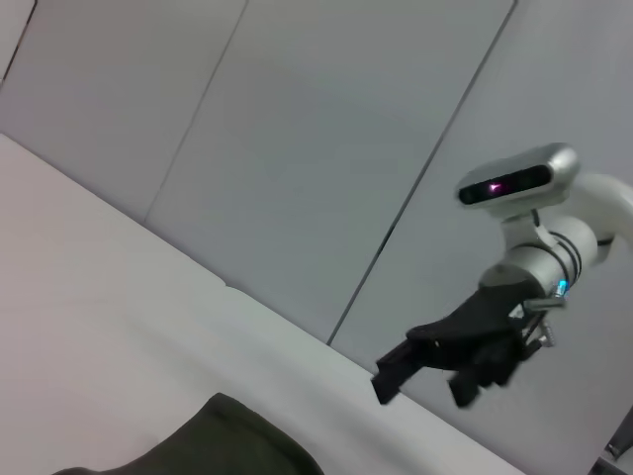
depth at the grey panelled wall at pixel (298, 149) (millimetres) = 904
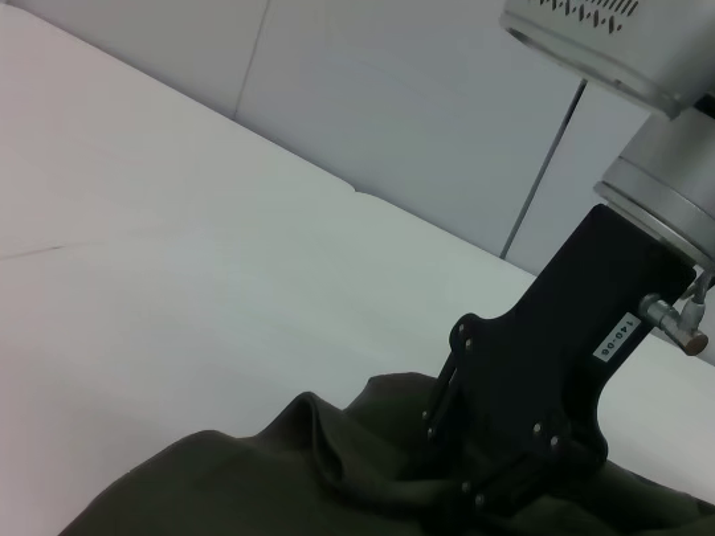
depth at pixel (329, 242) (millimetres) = 727
